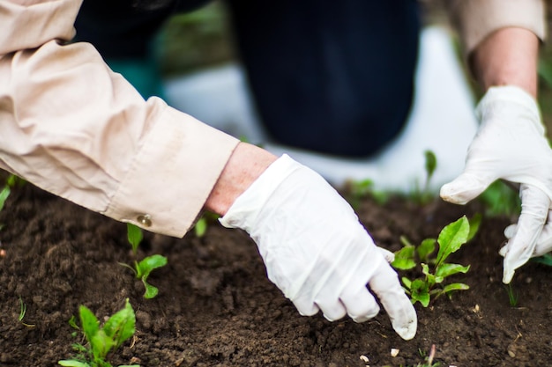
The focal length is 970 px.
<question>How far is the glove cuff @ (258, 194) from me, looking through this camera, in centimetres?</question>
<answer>79.0</answer>
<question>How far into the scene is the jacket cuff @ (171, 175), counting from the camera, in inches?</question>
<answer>31.1</answer>
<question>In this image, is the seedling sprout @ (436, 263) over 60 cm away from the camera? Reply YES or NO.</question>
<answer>YES</answer>
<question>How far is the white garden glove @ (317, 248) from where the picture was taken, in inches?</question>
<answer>30.6</answer>
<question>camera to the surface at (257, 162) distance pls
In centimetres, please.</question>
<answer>80.4</answer>
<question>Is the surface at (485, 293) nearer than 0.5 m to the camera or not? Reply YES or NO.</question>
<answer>NO</answer>
